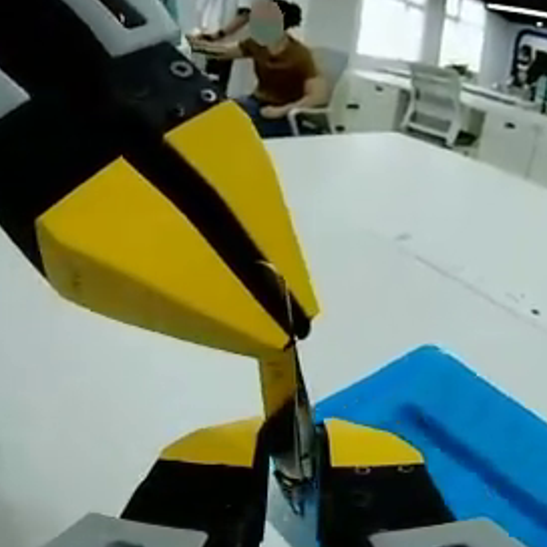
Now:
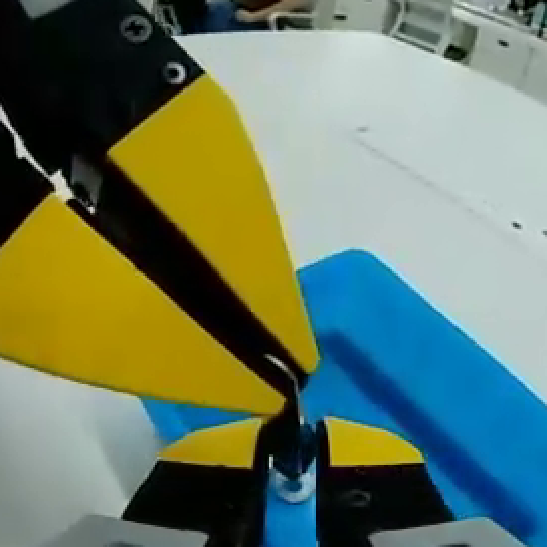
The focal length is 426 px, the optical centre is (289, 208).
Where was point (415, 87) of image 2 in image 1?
[438, 188]
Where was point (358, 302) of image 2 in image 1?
[427, 381]
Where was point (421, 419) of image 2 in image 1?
[476, 459]
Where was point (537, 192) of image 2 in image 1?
out of view
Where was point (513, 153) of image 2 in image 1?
[528, 244]
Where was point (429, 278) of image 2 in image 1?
[469, 359]
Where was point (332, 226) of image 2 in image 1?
[390, 323]
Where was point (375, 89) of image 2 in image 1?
[404, 194]
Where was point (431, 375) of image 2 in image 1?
[482, 426]
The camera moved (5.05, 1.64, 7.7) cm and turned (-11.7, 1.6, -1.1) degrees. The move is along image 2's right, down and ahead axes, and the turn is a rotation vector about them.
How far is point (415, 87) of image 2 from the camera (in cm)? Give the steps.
In image 1: (438, 188)
Lens distortion: too large to triangulate
Estimated depth ~ 68.2 cm
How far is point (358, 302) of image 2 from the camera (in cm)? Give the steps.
In image 1: (427, 381)
Lens distortion: too large to triangulate
Estimated depth ~ 21.1 cm
